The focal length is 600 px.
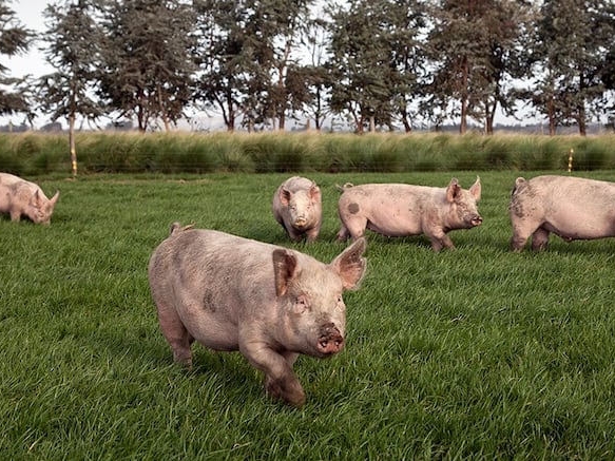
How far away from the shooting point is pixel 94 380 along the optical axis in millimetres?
2798

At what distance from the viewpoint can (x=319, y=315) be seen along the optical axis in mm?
2254

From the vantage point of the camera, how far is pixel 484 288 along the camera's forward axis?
4.74 m

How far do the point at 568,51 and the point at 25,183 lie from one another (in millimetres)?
34748

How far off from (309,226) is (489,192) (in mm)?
6617

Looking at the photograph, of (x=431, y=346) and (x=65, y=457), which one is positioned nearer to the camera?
(x=65, y=457)

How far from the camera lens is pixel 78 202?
11.3 metres

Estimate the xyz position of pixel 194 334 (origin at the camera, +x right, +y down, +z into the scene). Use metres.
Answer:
(-0.52, 0.48, 2.78)

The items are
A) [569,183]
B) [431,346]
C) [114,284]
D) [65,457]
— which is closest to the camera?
[65,457]

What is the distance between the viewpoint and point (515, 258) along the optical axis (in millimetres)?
5943

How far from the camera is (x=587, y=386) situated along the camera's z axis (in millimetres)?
2836

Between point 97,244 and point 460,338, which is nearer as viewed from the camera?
point 460,338

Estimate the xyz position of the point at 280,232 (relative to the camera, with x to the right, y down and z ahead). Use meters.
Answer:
(-0.36, 0.03, 7.90)

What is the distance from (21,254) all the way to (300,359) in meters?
4.12

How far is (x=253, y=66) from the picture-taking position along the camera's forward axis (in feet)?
120

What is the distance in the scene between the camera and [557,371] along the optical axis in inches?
120

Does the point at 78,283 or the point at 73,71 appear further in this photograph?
the point at 73,71

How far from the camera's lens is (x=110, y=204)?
429 inches

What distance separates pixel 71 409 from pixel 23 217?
741 cm

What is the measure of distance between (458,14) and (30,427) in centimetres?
3996

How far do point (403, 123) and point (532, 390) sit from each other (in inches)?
1546

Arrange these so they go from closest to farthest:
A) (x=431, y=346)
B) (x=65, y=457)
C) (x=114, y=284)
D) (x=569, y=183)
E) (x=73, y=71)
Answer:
(x=65, y=457) → (x=431, y=346) → (x=114, y=284) → (x=569, y=183) → (x=73, y=71)

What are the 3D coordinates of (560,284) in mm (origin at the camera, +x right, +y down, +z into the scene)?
(2095, 445, 4879)
